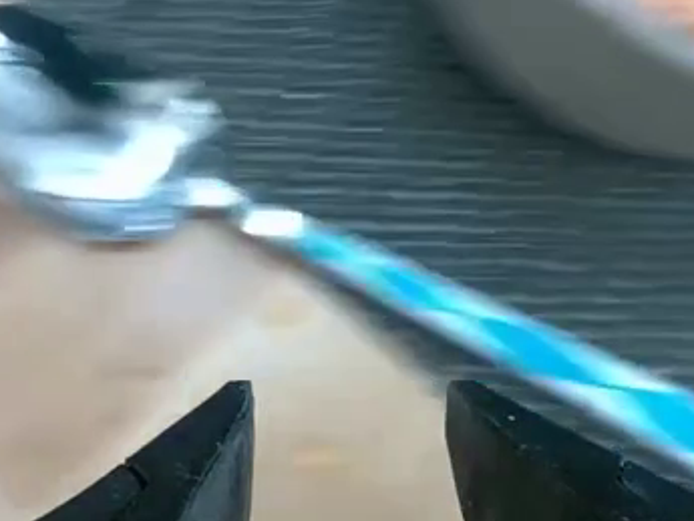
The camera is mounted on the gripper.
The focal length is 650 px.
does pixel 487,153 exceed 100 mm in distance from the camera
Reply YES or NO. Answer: YES
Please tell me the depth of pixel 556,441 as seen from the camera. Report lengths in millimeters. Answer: 82 mm
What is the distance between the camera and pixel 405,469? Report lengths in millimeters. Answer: 149 mm
